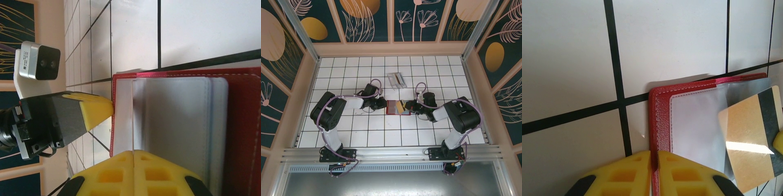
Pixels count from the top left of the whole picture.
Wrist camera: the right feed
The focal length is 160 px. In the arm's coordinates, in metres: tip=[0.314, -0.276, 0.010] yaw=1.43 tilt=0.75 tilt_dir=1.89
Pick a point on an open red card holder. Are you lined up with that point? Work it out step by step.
Open red card holder: at (659, 122)
Where the gripper would land, going straight down: (651, 156)
Error right in the picture ≈ 0.002 m
Error up in the picture ≈ 0.021 m
Picture right, in the arm's axes = (cos(yaw), sin(yaw)) = (cos(1.43), sin(1.43)) = (0.140, 0.990)
Picture up, in the arm's axes = (-sin(yaw), cos(yaw)) = (-0.990, 0.140)
Move = error right × picture right + error up × picture up = 0.002 × (0.140, 0.990) + 0.021 × (-0.990, 0.140) = (-0.021, 0.005) m
Target = tip + move = (0.314, -0.276) + (-0.021, 0.005) = (0.293, -0.271) m
Length of the move = √((-0.021)² + 0.005²) = 0.022 m
Lined up (within 0.02 m)? 0.022 ≥ 0.02, so no
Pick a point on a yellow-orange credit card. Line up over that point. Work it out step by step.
Yellow-orange credit card: at (746, 134)
Where the gripper would land, going straight down: (651, 156)
Error right in the picture ≈ 0.084 m
Error up in the picture ≈ -0.002 m
Picture right, in the arm's axes = (cos(yaw), sin(yaw)) = (cos(1.43), sin(1.43)) = (0.140, 0.990)
Picture up, in the arm's axes = (-sin(yaw), cos(yaw)) = (-0.990, 0.140)
Move = error right × picture right + error up × picture up = 0.084 × (0.140, 0.990) + (-0.002) × (-0.990, 0.140) = (0.014, 0.083) m
Target = tip + move = (0.314, -0.276) + (0.014, 0.083) = (0.328, -0.193) m
Length of the move = √(0.014² + 0.083²) = 0.084 m
Already lined up (within 0.02 m)? 0.084 ≥ 0.02, so no
